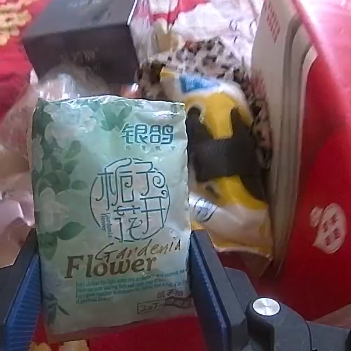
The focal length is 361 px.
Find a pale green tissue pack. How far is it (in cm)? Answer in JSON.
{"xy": [112, 195], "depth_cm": 10.4}
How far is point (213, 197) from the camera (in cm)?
15.5
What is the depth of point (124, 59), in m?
0.219
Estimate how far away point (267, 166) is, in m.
0.171
